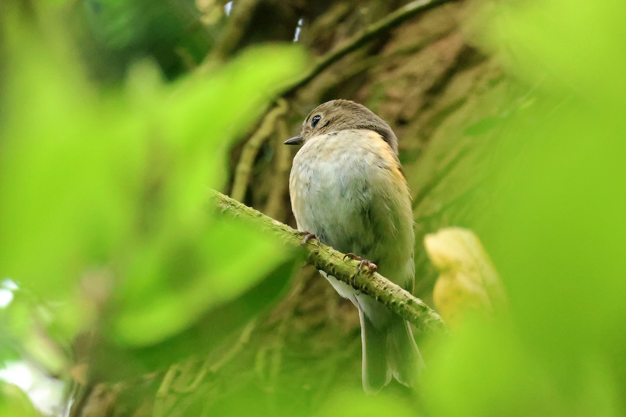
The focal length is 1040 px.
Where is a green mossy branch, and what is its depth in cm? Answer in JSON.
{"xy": [339, 267], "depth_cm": 44.6}
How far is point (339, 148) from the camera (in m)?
0.601
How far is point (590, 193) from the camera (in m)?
0.252
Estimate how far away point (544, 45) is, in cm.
26.2
